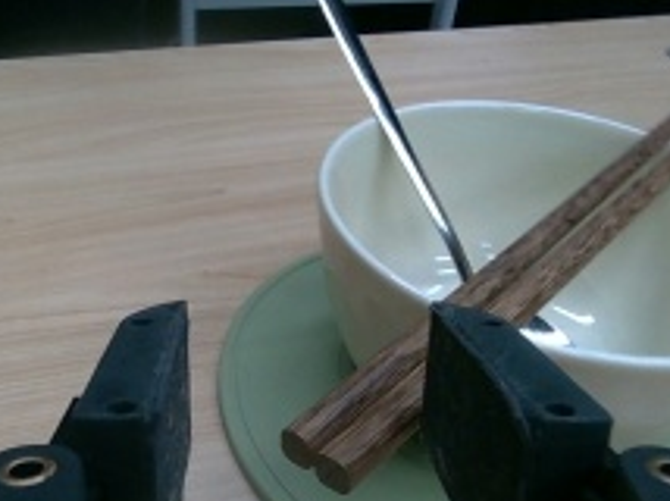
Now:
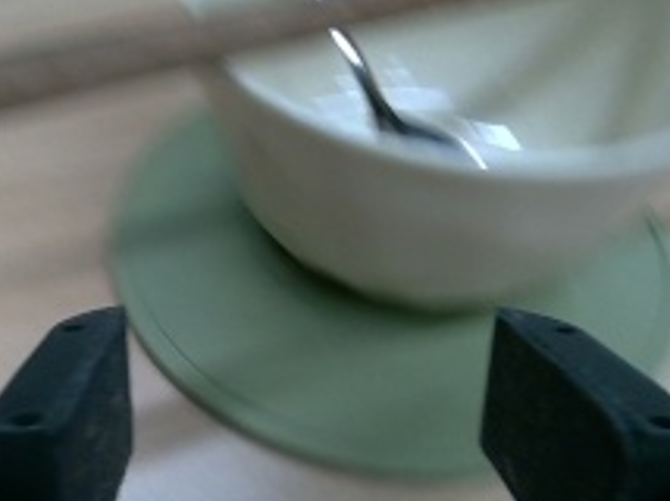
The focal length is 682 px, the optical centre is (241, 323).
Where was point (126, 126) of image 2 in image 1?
[233, 280]
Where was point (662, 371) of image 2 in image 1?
out of view
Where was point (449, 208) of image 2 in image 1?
hidden
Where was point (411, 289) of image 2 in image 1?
hidden
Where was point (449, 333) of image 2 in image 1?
hidden
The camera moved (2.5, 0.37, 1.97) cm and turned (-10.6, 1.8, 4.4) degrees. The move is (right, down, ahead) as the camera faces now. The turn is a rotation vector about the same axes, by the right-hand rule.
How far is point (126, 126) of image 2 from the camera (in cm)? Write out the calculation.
Same point in image 1: (233, 280)
Lens distortion: small
Without the rotation = (233, 280) rotated by (10.6, -1.8, -4.4) degrees = (203, 152)
Parallax in x = 203 - 126 = 77 px
Pixels from centre = 203 - 241 = -38 px
Depth = (focal length * move right - pixels from centre * move ahead) / parallax = (682 * 2.5 - (-38) * 1.97) / 77 = (1705 - (-74.86)) / 77 = 1779.86 / 77 = 23.1 cm
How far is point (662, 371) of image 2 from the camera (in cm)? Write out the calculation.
Same point in image 1: out of view, so can't triangulate
Estimated depth: about 17.0 cm
